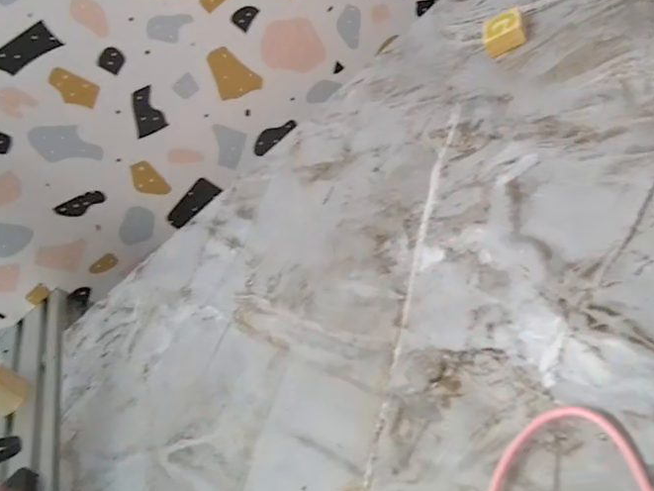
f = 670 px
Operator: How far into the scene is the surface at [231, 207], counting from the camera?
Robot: approximately 58.7 cm
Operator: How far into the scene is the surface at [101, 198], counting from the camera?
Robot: approximately 66.9 cm
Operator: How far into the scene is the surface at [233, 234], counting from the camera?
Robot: approximately 55.5 cm
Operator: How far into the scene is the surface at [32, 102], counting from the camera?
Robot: approximately 61.9 cm
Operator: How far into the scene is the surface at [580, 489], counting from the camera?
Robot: approximately 25.9 cm
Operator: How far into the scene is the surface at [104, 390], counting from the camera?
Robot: approximately 52.7 cm
